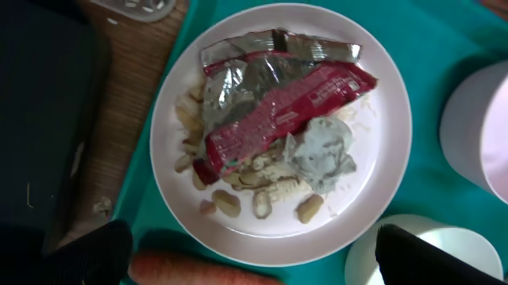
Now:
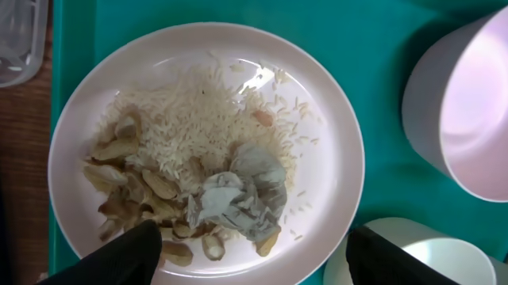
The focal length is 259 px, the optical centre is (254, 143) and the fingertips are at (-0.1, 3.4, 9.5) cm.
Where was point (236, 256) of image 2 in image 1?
[279, 218]
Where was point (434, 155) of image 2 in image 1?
[470, 170]
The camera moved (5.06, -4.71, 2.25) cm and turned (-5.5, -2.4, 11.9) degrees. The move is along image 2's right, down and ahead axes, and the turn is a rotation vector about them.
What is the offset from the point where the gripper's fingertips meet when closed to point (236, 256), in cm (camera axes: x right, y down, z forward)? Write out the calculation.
Same point in image 1: (279, 218)
Lens distortion: small
With the camera's turn undone = (279, 218) rotated by (5.5, 2.4, -11.9) degrees = (301, 185)
Disparity in y = 185 − 256 = -71 px
Pixels from centre = 185 − 143 = 42 px
Depth = (focal length × move down − pixels from centre × move ahead) / disparity = (259 × (-4.71) − 42 × 2.25) / (-71) = (-1219.89 − 94.5) / (-71) = -1314.39 / (-71) = 18.5 cm
Right of the camera = (x − centre x) × depth / focal length = (236 − 254) × 18.5 / 259 = -1.3 cm
Down from the camera = (y − centre y) × depth / focal length = (256 − 143) × 18.5 / 259 = 8.1 cm
From the fingertips = (right, down, depth) − fingertips = (-1.3, 8.1, 18.5) − (-0.1, 3.4, 9.5) = (-1.2, 4.7, 9.0) cm
Between the fingers? no
